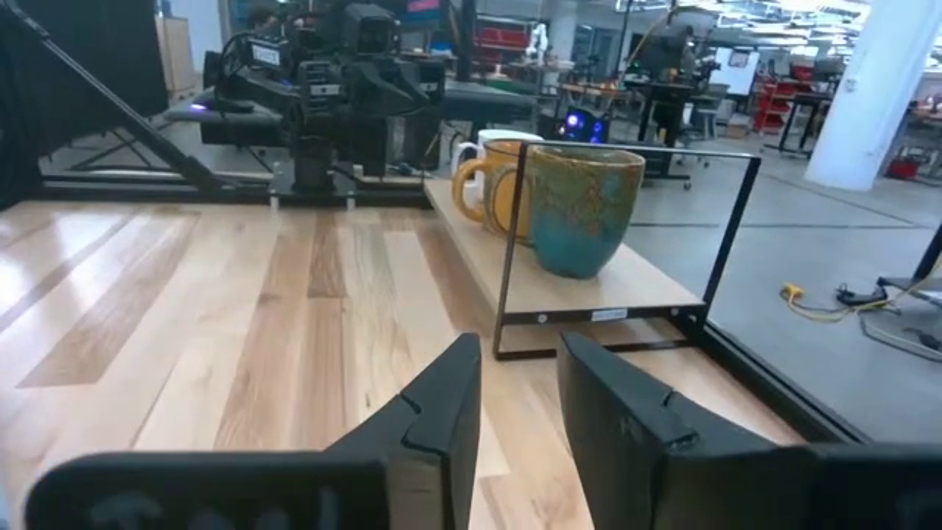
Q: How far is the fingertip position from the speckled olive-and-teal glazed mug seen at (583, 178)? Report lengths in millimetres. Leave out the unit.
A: 322
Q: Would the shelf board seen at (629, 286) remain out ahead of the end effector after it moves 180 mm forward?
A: Yes.
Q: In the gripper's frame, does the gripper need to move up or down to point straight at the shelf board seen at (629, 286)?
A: down
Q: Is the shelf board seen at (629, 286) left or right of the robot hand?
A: right
